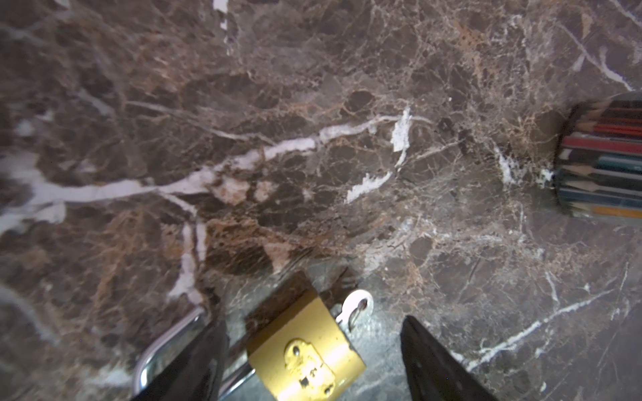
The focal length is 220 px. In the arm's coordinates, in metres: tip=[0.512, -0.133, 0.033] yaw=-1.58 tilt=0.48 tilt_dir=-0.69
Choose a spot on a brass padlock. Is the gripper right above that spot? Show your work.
Brass padlock: pixel (305, 351)
Going straight down, the gripper lands at: (305, 320)
Error right in the image ≈ 0.000 m
Error up in the image ≈ -0.013 m
Image right, in the arm's axes = (cos(yaw), sin(yaw)) = (cos(-1.58), sin(-1.58)) = (-0.009, -1.000)
Image up, in the arm's axes = (-sin(yaw), cos(yaw)) = (1.000, -0.009)
Move = error right · image right + error up · image up = 0.000 · (-0.009, -1.000) + (-0.013) · (1.000, -0.009) = (-0.013, 0.000) m
Target = tip + move = (0.512, -0.133) + (-0.013, 0.000) = (0.499, -0.133) m
Distance to move = √((-0.013)² + 0.000²) = 0.013 m
Lined up (within 0.02 m)? 0.013 < 0.02, so yes
